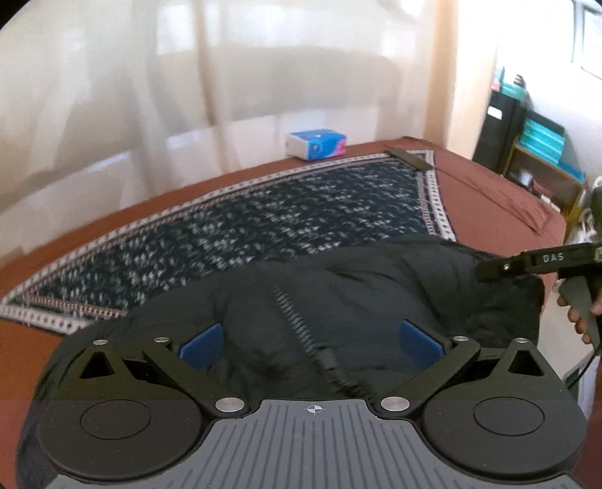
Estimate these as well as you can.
Q: How far from the camera would you say the point at (x=450, y=66) is?
A: 70.8 centimetres
Q: Which is further into the scene, the point at (x=509, y=191) or the point at (x=536, y=216)?
A: the point at (x=509, y=191)
Q: How far from the point at (x=536, y=216) is the point at (x=180, y=386)?
A: 78.3 centimetres
Q: Which sits closer to the camera, the point at (x=180, y=386) or the point at (x=229, y=214), in this frame?
A: the point at (x=180, y=386)
Q: How much distance separates the camera from the point at (x=272, y=186)?
A: 52.6 centimetres
Q: distance camera the point at (x=410, y=195)
A: 53.6 centimetres
